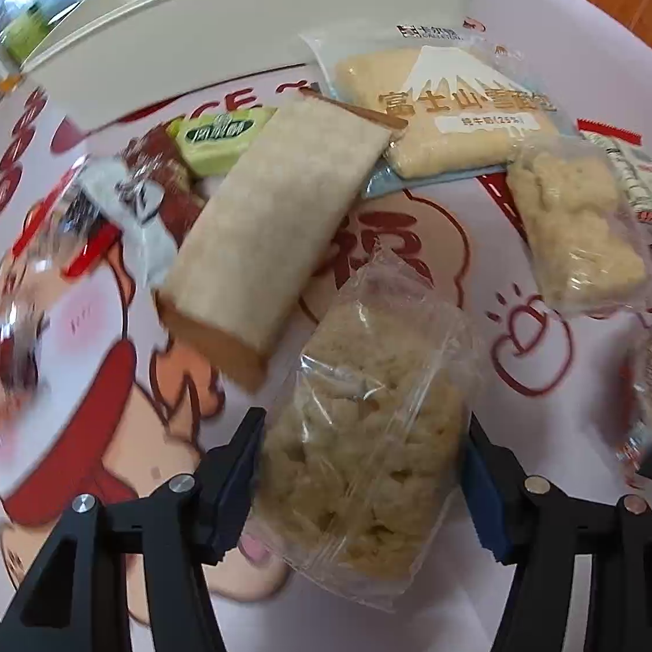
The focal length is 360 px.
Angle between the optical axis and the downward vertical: 18°
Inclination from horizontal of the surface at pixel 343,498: 3°
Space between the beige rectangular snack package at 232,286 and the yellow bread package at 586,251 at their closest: 6 cm
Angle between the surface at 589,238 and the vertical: 84°
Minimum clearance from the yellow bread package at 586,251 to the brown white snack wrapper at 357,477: 5 cm
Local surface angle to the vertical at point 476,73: 79°
